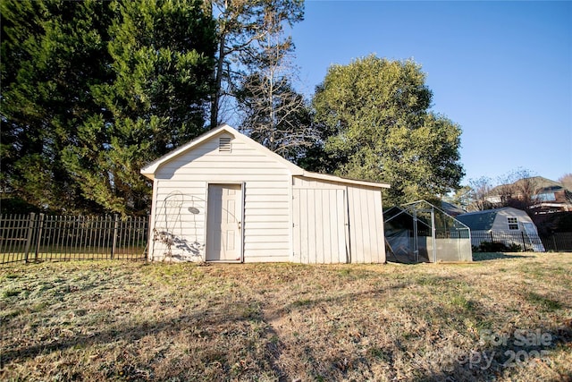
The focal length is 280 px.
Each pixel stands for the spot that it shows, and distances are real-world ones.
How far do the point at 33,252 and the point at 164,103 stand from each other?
717 cm

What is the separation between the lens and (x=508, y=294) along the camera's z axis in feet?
17.1

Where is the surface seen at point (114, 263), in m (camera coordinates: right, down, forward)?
(-4.67, 1.97, 7.73)

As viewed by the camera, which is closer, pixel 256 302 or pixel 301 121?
pixel 256 302

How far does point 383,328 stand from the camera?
3727 millimetres

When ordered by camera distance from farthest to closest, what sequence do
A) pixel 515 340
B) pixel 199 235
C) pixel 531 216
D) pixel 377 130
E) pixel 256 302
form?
pixel 531 216
pixel 377 130
pixel 199 235
pixel 256 302
pixel 515 340

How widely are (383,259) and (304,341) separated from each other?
6060mm

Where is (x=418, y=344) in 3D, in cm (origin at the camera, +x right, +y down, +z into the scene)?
(158, 183, 337)

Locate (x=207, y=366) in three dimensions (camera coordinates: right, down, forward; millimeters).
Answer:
(-775, 1736, 2811)

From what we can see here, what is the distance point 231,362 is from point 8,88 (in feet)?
48.7

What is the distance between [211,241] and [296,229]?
2.55 metres

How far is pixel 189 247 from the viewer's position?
8.20 metres

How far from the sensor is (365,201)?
8953 millimetres

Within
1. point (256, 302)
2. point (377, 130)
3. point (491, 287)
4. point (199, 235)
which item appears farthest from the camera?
point (377, 130)

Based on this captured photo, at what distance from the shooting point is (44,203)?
11.9m

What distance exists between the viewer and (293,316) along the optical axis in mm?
4129

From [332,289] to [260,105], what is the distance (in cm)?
1317

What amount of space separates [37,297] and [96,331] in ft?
7.05

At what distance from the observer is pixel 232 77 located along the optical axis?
18.3 m

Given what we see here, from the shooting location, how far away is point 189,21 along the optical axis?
12750mm

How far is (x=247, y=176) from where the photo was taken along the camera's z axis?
8.74 metres

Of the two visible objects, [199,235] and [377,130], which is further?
[377,130]

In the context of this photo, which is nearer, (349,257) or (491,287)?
(491,287)
